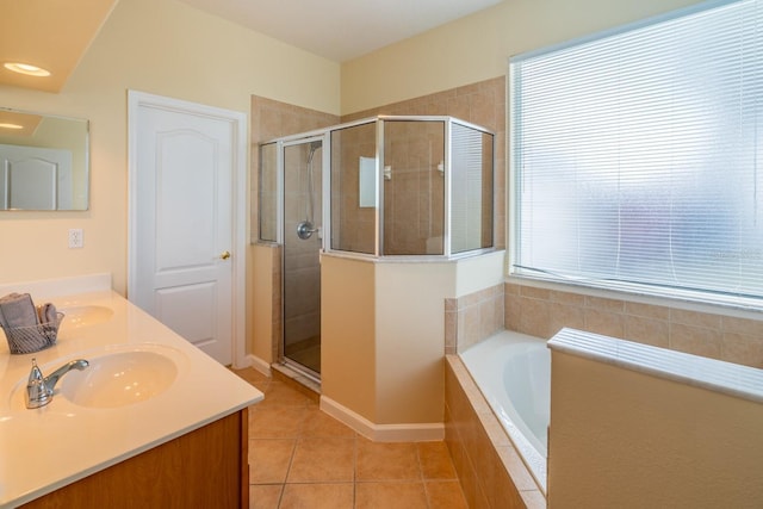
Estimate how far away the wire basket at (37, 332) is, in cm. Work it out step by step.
Edges: (3, 333), (63, 317)
True span: about 21.0 cm
Apparent span = sqrt((63 - 3)^2 + (333 - 317)^2) = 62 px
Focal length: about 370 px
Distance = focal length * true span / apparent span = 370 * 21.0 / 62 = 125.3 cm
